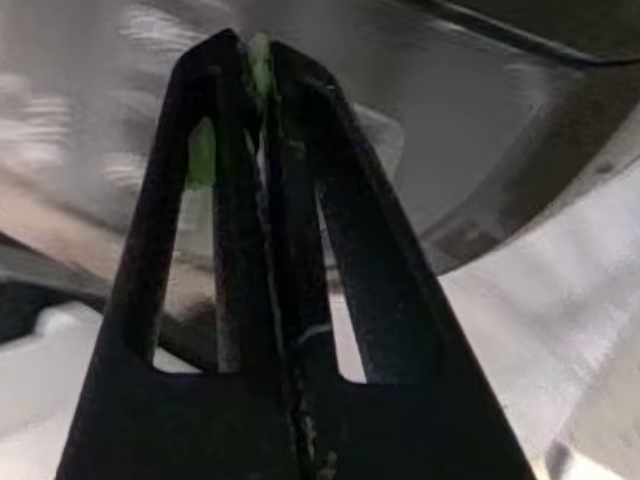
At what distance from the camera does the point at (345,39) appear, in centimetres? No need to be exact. 14 centimetres.
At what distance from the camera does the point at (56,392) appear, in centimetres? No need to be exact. 40 centimetres.
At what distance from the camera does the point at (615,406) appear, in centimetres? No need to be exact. 38 centimetres.
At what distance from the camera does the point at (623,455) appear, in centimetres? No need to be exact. 39 centimetres.
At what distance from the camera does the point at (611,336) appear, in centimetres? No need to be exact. 37 centimetres.
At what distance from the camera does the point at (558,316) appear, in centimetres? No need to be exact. 37 centimetres.
